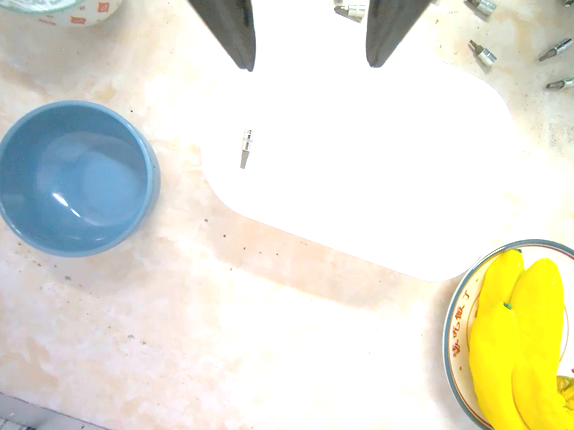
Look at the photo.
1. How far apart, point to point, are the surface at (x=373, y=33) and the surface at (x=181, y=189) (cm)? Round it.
about 22 cm
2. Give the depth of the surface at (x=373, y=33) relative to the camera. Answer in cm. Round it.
about 8 cm
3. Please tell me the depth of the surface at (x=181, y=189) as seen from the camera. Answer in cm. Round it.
about 25 cm
